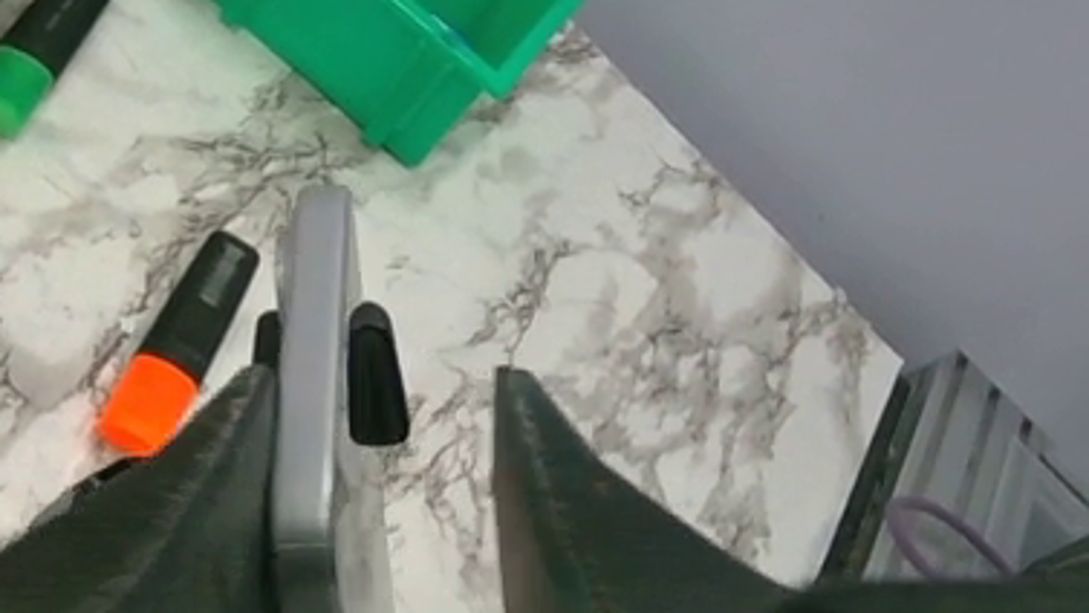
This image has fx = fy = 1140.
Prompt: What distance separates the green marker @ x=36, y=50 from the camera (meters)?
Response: Roughly 0.462 meters.

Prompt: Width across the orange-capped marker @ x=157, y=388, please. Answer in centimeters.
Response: Roughly 2.6 centimeters.

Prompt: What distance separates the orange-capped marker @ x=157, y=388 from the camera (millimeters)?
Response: Roughly 413 millimeters.

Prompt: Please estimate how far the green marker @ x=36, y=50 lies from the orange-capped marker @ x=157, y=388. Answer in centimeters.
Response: Roughly 15.4 centimeters.

